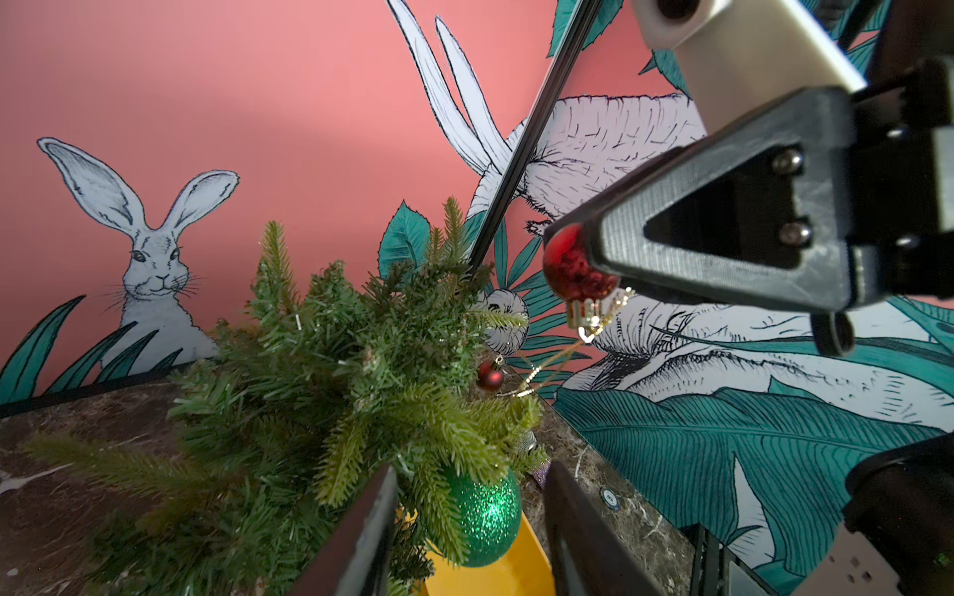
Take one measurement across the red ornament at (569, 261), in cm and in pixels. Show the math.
Physical size ≈ 2.5 cm
Edges: (552, 237), (597, 299)
Size in pixels = √((597 - 552)² + (299 - 237)²) = 77 px
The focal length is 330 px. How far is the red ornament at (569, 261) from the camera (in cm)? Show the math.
Depth = focal length × physical size / size in pixels = 330 × 2.5 / 77 = 10.7 cm
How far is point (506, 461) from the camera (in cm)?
13.9
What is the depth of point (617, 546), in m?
0.07
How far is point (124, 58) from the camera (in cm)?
33.2
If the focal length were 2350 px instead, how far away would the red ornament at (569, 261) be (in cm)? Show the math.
Depth = focal length × physical size / size in pixels = 2350 × 2.5 / 77 = 76.3 cm
